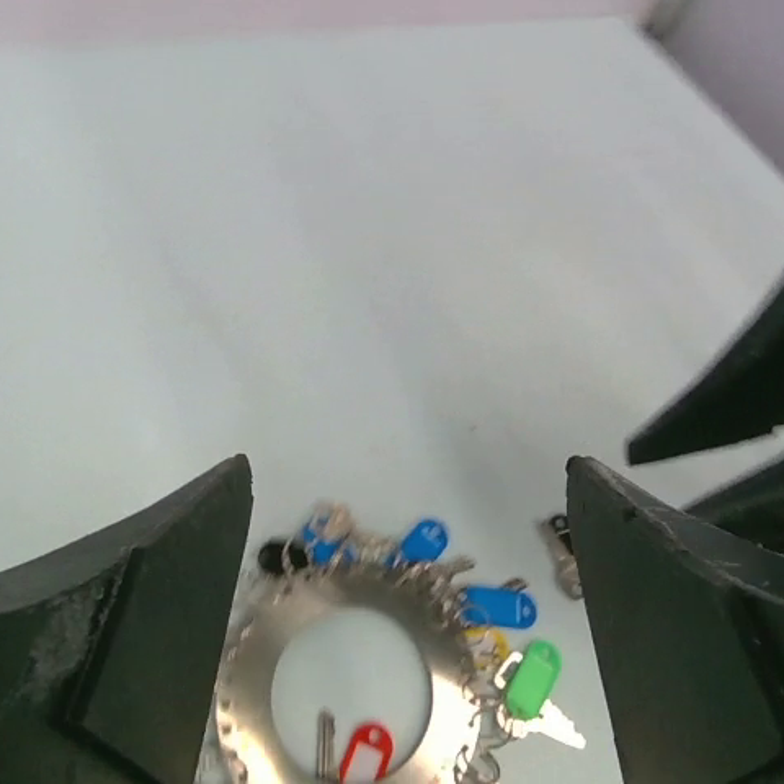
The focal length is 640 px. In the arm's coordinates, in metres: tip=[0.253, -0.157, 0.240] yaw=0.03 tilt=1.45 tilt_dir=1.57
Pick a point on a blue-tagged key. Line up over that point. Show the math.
Blue-tagged key: pixel (503, 608)
Spot straight below the gripper: (309, 655)
Offset right in the image ≈ 0.110 m
Offset up in the image ≈ 0.030 m
Image right, in the arm's axes = (cos(yaw), sin(yaw)) = (cos(0.03), sin(0.03)) = (1.000, 0.030)
Image up, in the arm's axes = (-sin(yaw), cos(yaw)) = (-0.030, 1.000)
Move = offset right * image right + offset up * image up = 0.110 * (1.000, 0.030) + 0.030 * (-0.030, 1.000) = (0.109, 0.033) m
New position = tip + move = (0.253, -0.157) + (0.109, 0.033) = (0.362, -0.124) m
Length of the move = sqrt(0.109^2 + 0.033^2) = 0.114 m
Lined up before the move (within 0.02 m)? 0.114 >= 0.02, so no
